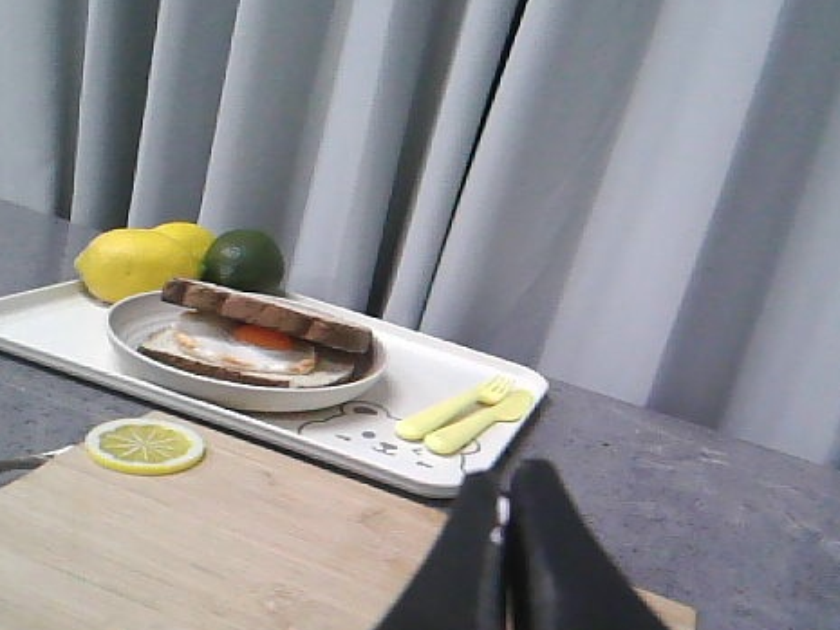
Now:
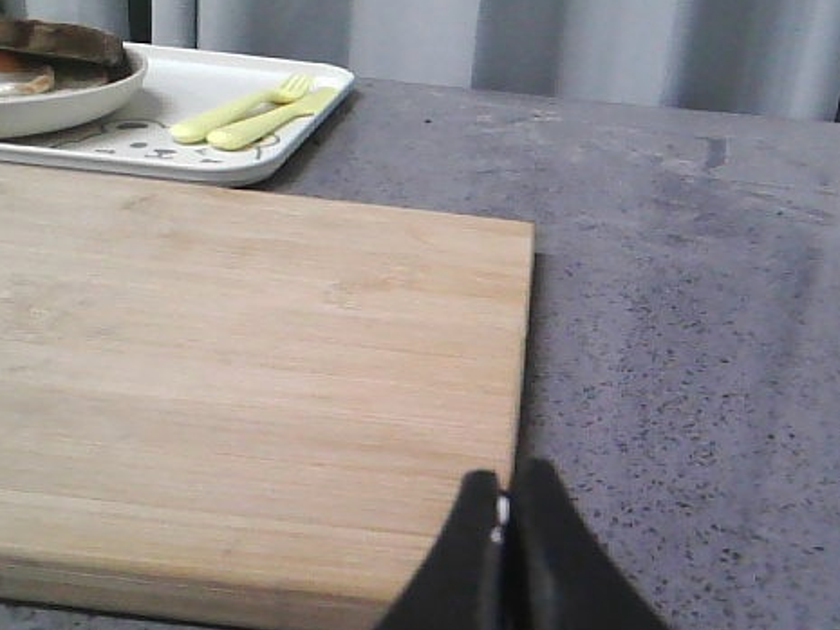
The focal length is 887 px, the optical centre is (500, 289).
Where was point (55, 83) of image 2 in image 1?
[315, 366]
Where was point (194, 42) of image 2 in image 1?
[418, 320]
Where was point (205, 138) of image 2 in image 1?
[422, 438]
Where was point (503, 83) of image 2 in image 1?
[676, 407]
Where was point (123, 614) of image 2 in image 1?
out of view
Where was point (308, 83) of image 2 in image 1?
[508, 386]
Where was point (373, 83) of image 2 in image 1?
[561, 388]
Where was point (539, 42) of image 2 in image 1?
[716, 377]
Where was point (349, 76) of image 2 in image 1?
[543, 383]
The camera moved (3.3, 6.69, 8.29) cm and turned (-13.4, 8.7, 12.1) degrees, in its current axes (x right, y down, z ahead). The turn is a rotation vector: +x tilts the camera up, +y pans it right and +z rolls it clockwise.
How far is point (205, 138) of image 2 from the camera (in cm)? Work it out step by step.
Match in image 1: (422, 438)
Lens distortion: small
With the camera's turn undone = (422, 438) rotated by (13.4, -8.7, -12.1) degrees = (298, 259)
Disparity in y = 259 − 138 = 121 px
Pixels from centre = 259 − 289 = -30 px
Depth = (focal length × move down − pixels from centre × move ahead) ÷ disparity = (887 × 6.69 − (-30) × 8.29) ÷ 121 = (5934.03 − (-248.7)) ÷ 121 = 6182.73 ÷ 121 = 51.1 cm
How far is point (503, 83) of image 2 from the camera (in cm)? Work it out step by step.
Match in image 1: (676, 407)
Lens distortion: small
With the camera's turn undone = (676, 407) rotated by (13.4, -8.7, -12.1) degrees = (538, 175)
Disparity in y = 175 − 83 = 92 px
Pixels from centre = 175 − 289 = -114 px
Depth = (focal length × move down − pixels from centre × move ahead) ÷ disparity = (887 × 6.69 − (-114) × 8.29) ÷ 92 = (5934.03 − (-945.06)) ÷ 92 = 6879.09 ÷ 92 = 74.8 cm
